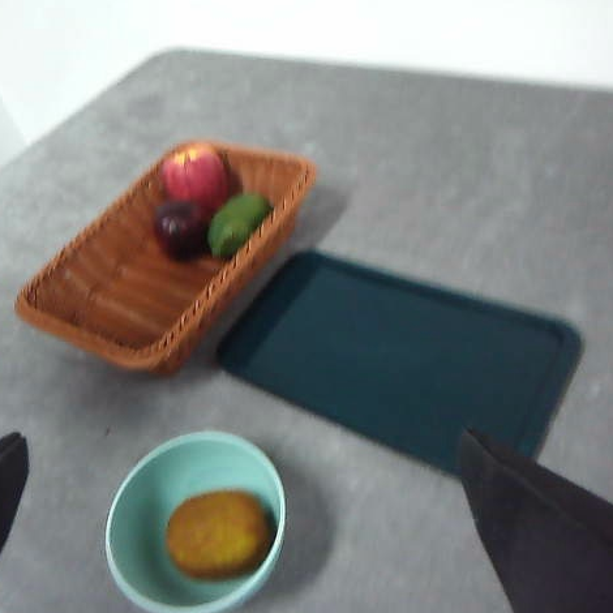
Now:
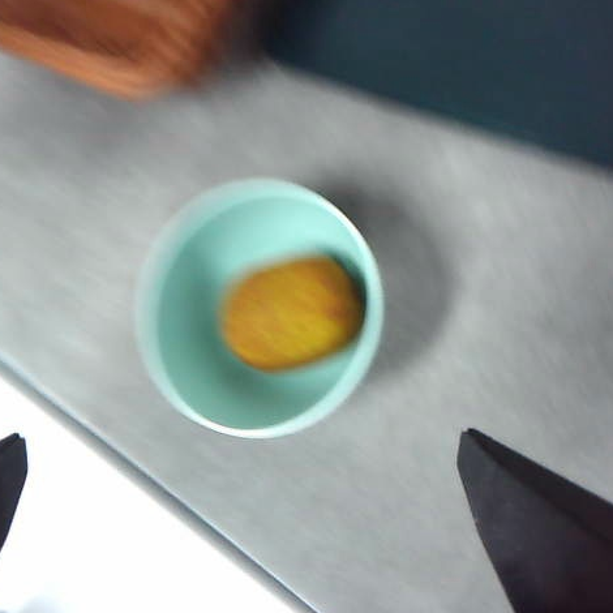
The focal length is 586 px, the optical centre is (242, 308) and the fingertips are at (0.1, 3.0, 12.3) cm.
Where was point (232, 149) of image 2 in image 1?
[188, 419]
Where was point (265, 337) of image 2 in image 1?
[198, 540]
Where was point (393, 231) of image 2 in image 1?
[296, 489]
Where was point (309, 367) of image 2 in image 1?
[224, 578]
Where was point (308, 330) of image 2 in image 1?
[232, 538]
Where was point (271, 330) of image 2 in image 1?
[204, 536]
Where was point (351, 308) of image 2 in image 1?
[264, 530]
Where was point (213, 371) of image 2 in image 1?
[147, 574]
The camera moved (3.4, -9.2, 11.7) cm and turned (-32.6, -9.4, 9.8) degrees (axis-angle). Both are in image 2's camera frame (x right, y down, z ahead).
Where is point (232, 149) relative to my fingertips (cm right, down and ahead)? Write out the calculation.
Match in image 1: (188, 419)
Lens distortion: small
Without the rotation = (188, 419) rotated by (32.6, 9.4, -9.8) degrees = (277, 73)
Disparity in y = 73 − 149 = -76 px
Pixels from centre = 73 − 308 = -235 px
Depth = (focal length × move down − pixels from centre × move ahead) ÷ disparity = (586 × (-9.2) − (-235) × 11.7) ÷ (-76) = (-5391.2 − (-2749.5)) ÷ (-76) = -2641.7 ÷ (-76) = 34.8 cm
Right of the camera = (x − centre x) × depth ÷ focal length = (232 − 242) × 34.8 ÷ 586 = -0.6 cm
Down from the camera = (y − centre y) × depth ÷ focal length = (149 − 308) × 34.8 ÷ 586 = -9.4 cm
Offset = (right, down, depth) − fingertips = (-0.6, -9.4, 34.8) − (0.1, 3.0, 12.3) = (-0.7, -12.4, 22.5) cm
Would the fingertips close on that exact spot? no
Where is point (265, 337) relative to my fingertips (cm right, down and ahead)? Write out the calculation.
Match in image 1: (198, 540)
Lens distortion: small
Without the rotation = (198, 540) rotated by (32.6, 9.4, -9.8) degrees = (306, 191)
Disparity in y = 191 − 337 = -146 px
Pixels from centre = 191 − 308 = -117 px
Depth = (focal length × move down − pixels from centre × move ahead) ÷ disparity = (586 × (-9.2) − (-117) × 11.7) ÷ (-146) = (-5391.2 − (-1368.9)) ÷ (-146) = -4022.3 ÷ (-146) = 27.6 cm
Right of the camera = (x − centre x) × depth ÷ focal length = (265 − 242) × 27.6 ÷ 586 = 1.1 cm
Down from the camera = (y − centre y) × depth ÷ focal length = (337 − 308) × 27.6 ÷ 586 = 1.4 cm
Offset = (right, down, depth) − fingertips = (1.1, 1.4, 27.6) − (0.1, 3.0, 12.3) = (1.0, -1.6, 15.3) cm
Would the fingertips close on that exact spot? no
